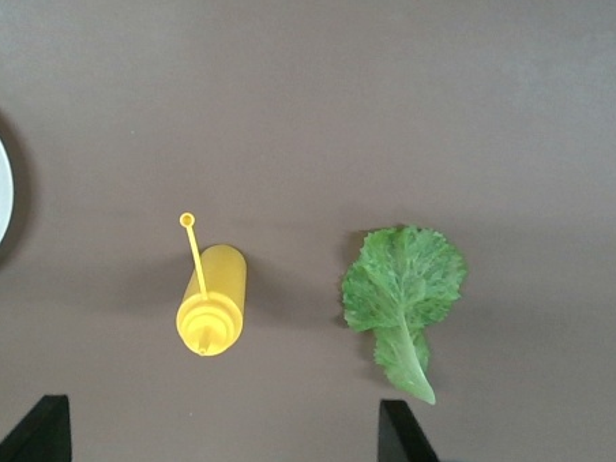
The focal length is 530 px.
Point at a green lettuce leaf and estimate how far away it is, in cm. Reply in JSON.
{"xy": [401, 288], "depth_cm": 50.1}
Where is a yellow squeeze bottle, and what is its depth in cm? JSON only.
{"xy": [213, 304], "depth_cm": 37.3}
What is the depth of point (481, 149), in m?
0.493
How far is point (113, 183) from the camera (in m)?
0.496
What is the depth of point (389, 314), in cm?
50.7
